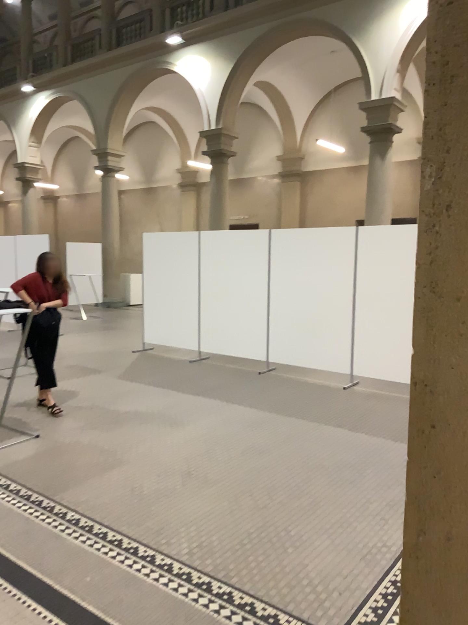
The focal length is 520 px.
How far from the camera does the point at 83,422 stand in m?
4.78

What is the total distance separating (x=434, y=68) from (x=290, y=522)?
284 centimetres

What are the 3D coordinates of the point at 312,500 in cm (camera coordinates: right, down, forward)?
(50, 124, 332)

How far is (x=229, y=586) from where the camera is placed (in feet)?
8.01

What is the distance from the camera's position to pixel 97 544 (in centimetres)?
279

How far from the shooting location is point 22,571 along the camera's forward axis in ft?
8.28

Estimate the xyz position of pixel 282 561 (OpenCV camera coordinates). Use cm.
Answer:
(25, 130, 265)

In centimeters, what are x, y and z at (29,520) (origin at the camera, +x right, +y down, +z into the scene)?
(-119, 125, 304)

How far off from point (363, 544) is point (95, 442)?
2.38 meters

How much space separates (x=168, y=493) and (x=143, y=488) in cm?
18

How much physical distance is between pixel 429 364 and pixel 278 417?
172 inches

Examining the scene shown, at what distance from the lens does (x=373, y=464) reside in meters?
3.90

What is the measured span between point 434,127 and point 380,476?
3.41 metres

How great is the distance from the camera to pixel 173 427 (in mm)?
4645

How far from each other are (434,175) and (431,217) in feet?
0.18

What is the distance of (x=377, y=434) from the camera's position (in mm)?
4531

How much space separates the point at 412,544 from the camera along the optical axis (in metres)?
0.75

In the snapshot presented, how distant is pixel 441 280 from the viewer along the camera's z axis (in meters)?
0.69
